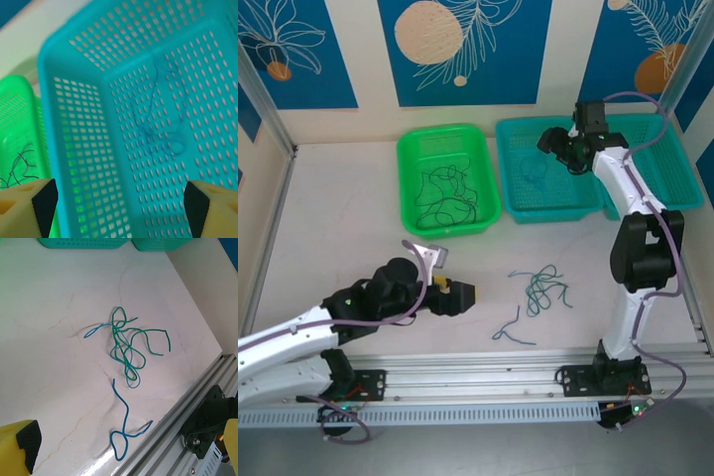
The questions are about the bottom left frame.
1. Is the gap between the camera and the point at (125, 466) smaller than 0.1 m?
no
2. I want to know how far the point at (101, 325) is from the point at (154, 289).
22.1 cm
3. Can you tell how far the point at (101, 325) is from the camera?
34.3 cm
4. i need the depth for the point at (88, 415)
27.3 cm
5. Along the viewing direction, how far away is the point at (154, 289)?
48.8 cm
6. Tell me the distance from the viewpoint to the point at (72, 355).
29.1 cm
